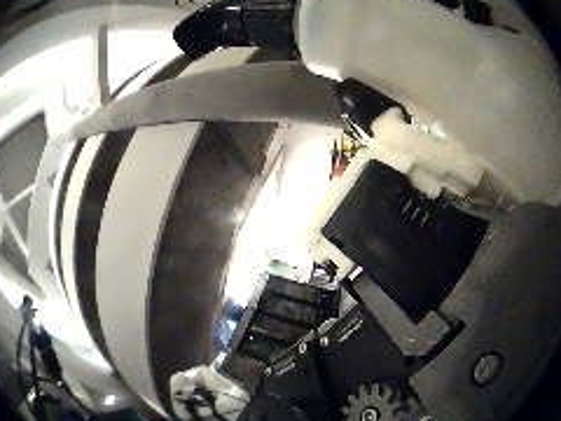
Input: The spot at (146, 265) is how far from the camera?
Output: 62.3in
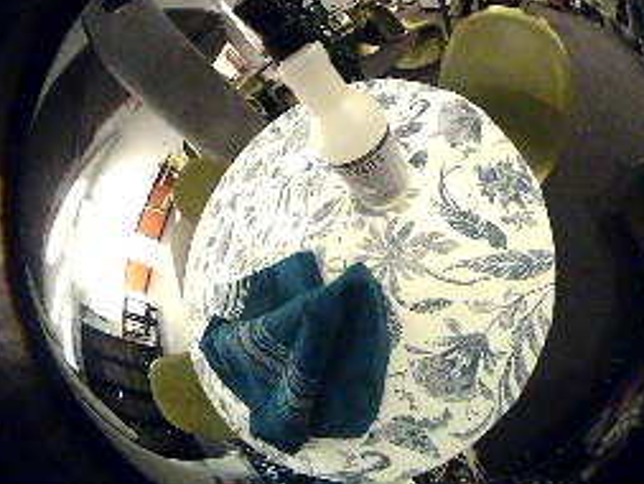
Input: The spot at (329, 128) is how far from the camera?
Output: 5.8in
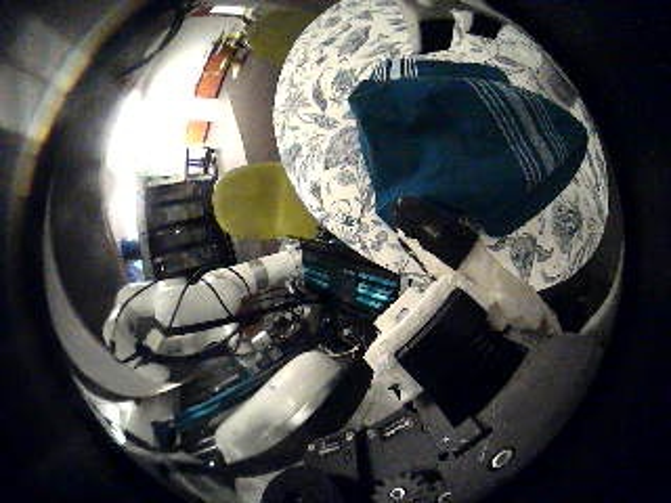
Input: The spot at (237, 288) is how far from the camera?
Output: 13.9in
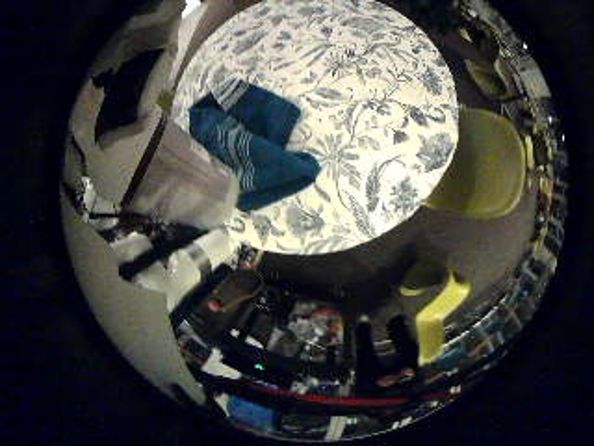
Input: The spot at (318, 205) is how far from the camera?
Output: 11.7in
